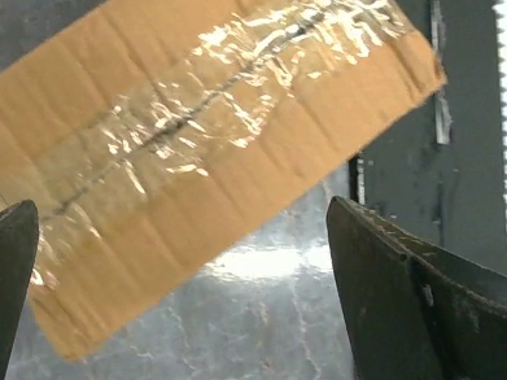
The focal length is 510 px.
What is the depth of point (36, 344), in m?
0.329
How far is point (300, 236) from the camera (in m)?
0.355
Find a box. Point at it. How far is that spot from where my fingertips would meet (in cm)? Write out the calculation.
Where the fingertips would meet: pixel (182, 213), depth ≈ 14.9 cm
Box: pixel (170, 121), depth ≈ 20.7 cm
Forward = object depth - fingertip depth = 20.7 - 14.9 = 5.8 cm
Right of the fingertips ≈ -0.5 cm
Down from the fingertips ≈ -3.0 cm
Total distance = sqrt(forward^2 + right^2 + down^2) = sqrt(5.8^2 + (-0.5)^2 + (-3.0)^2) = 6.5 cm
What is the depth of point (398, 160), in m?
0.364
